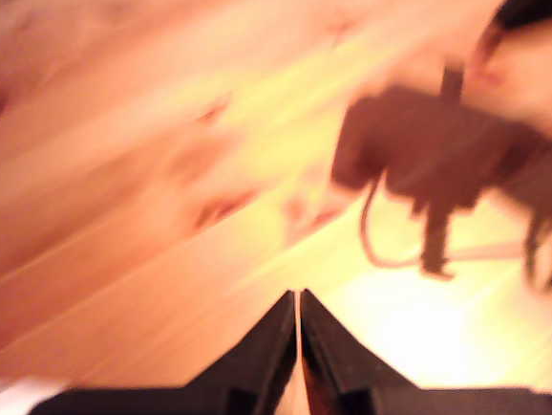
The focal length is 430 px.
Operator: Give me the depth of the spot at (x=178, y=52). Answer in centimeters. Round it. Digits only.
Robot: 40
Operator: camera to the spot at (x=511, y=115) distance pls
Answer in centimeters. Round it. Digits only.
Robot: 35
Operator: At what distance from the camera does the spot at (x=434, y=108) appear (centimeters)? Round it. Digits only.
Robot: 36
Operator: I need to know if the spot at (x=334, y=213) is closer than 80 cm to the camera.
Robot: yes
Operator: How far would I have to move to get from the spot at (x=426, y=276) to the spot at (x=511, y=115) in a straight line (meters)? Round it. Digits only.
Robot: 0.16
